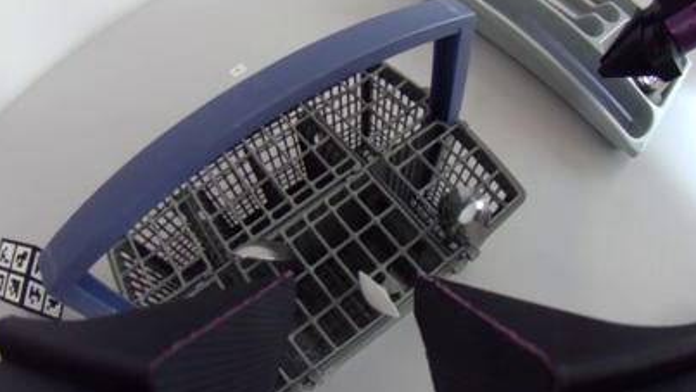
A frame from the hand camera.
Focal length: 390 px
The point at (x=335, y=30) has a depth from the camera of 44.9 centimeters.
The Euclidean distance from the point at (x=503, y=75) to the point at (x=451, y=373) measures 40.5 centimeters.
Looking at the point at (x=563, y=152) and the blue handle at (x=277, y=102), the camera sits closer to the blue handle at (x=277, y=102).
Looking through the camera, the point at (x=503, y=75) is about 40.9 centimeters away.
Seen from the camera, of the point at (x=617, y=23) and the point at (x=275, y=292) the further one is the point at (x=617, y=23).
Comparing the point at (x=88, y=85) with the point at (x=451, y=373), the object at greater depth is the point at (x=88, y=85).
